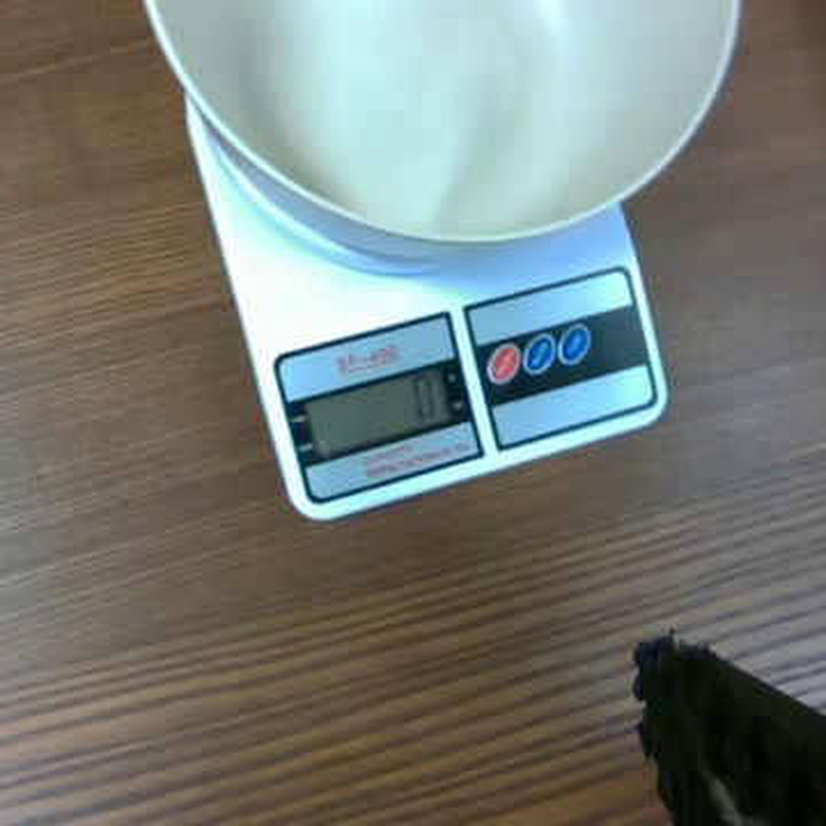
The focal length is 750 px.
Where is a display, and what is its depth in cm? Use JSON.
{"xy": [361, 416], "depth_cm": 27.0}
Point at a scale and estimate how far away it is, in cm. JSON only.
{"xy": [446, 368], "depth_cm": 27.4}
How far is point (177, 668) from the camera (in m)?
0.275
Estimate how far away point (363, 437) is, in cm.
27.0
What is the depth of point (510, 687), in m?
0.288
